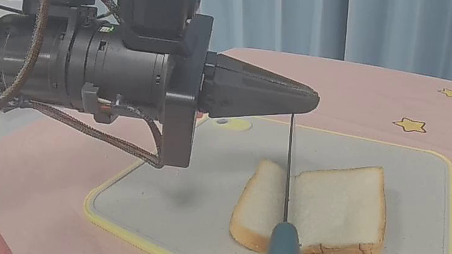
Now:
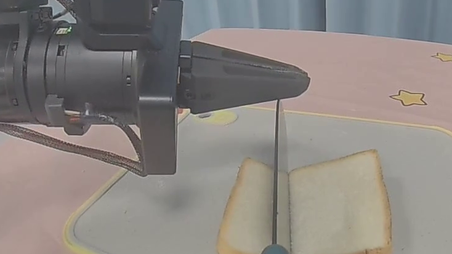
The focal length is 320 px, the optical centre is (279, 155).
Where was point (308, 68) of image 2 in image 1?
[320, 90]
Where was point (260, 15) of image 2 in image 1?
[283, 36]
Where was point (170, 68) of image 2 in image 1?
[196, 73]
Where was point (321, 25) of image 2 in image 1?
[340, 52]
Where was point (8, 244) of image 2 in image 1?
[30, 209]
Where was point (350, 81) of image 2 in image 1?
[358, 105]
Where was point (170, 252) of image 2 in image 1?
[180, 229]
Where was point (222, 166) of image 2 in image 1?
[233, 164]
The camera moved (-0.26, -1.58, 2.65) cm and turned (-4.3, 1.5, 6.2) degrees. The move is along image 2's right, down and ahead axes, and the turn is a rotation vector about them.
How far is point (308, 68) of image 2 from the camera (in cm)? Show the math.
Same point in image 1: (320, 90)
Lens distortion: small
With the camera's turn undone = (320, 90) rotated by (4.3, -1.5, -6.2) degrees = (304, 61)
Parallax in y = 61 - 68 = -7 px, too small to triangulate
Estimated depth ≈ 38.6 cm
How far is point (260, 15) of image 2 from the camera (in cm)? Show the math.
Same point in image 1: (283, 36)
Lens distortion: too large to triangulate
Estimated depth ≈ 104.6 cm
